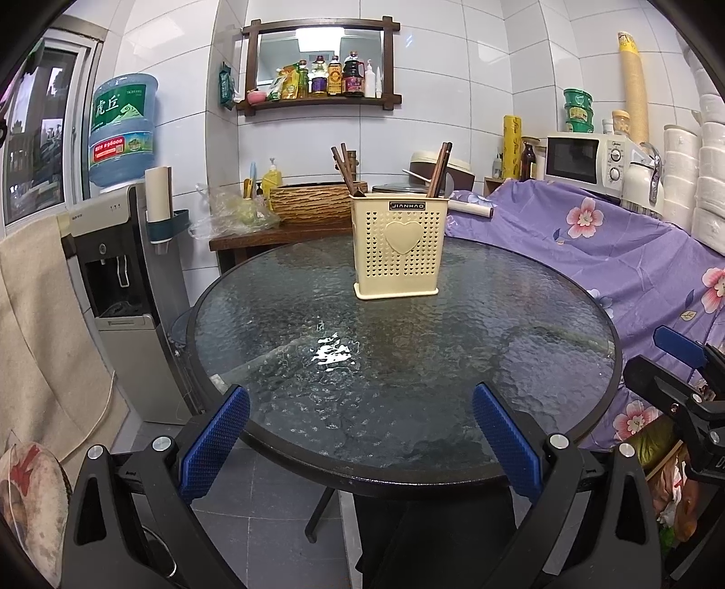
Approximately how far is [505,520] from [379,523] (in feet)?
0.526

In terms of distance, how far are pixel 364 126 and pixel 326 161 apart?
0.255m

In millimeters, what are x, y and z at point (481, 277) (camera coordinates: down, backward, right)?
(-54, -524, 242)

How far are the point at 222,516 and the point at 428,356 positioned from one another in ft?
2.898

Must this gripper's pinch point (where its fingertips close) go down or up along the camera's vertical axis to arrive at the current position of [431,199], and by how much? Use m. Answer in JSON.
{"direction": "up", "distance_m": 0.185}

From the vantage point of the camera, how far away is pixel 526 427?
0.070m

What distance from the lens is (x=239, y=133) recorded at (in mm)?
1063

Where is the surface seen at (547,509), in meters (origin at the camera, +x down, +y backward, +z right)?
(0.046, -0.039, 0.042)

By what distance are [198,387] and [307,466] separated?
0.161 meters

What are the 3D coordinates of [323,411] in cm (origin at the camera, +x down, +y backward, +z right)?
(9.6, -23.8, -3.4)

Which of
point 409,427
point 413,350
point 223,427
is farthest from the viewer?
point 413,350

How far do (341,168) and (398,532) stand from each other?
485mm

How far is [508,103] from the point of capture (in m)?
1.117

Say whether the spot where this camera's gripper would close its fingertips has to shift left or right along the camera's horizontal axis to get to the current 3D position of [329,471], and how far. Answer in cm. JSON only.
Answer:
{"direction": "left", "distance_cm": 2.3}

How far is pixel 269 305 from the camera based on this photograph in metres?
0.423

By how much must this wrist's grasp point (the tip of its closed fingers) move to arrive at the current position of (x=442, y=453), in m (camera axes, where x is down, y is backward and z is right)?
(0.085, -0.063, 0.065)

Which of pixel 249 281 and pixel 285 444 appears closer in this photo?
pixel 285 444

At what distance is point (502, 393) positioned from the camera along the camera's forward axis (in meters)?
0.248

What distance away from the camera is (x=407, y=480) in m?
0.170

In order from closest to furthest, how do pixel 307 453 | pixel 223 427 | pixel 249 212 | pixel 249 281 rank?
pixel 223 427
pixel 307 453
pixel 249 281
pixel 249 212

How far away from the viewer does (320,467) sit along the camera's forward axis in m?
0.180

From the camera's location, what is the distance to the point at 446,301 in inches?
16.91

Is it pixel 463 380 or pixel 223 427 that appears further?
pixel 463 380

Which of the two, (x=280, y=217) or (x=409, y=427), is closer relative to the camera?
(x=409, y=427)

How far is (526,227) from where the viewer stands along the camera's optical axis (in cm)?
83.7

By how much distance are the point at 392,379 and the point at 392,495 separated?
0.125 m

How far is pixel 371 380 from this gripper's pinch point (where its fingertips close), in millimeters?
151
